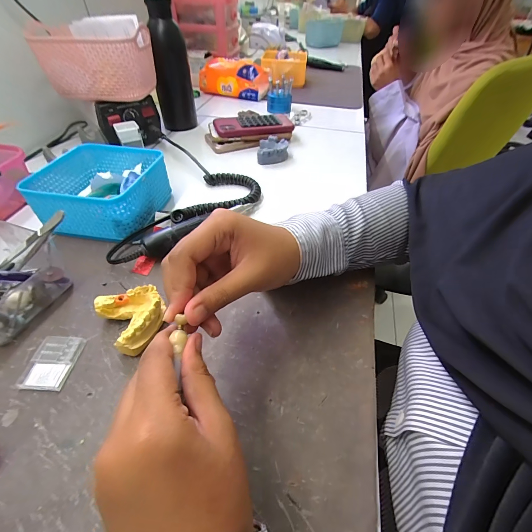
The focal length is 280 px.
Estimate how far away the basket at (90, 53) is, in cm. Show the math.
Edges: (25, 40), (150, 40)
Physical span ≈ 19.8 cm
Span in the image = 150 - 25 = 125 px
Distance from the camera = focal length · physical span / span in the image = 280 · 19.8 / 125 = 44.4 cm
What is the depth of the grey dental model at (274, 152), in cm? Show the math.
Edges: (257, 152), (288, 152)
Physical span ≈ 5.6 cm
Span in the image = 288 - 257 = 31 px
Distance from the camera = focal length · physical span / span in the image = 280 · 5.6 / 31 = 50.6 cm
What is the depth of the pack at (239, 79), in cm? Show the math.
Edges: (199, 72), (269, 83)
Physical span ≈ 18.8 cm
Span in the image = √((269 - 199)² + (83 - 72)²) = 71 px
Distance from the camera = focal length · physical span / span in the image = 280 · 18.8 / 71 = 74.1 cm
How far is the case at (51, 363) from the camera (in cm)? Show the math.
Edges: (19, 388), (85, 340)
Physical span ≈ 7.0 cm
Span in the image = √((85 - 19)² + (388 - 340)²) = 82 px
Distance from the camera = focal length · physical span / span in the image = 280 · 7.0 / 82 = 23.9 cm
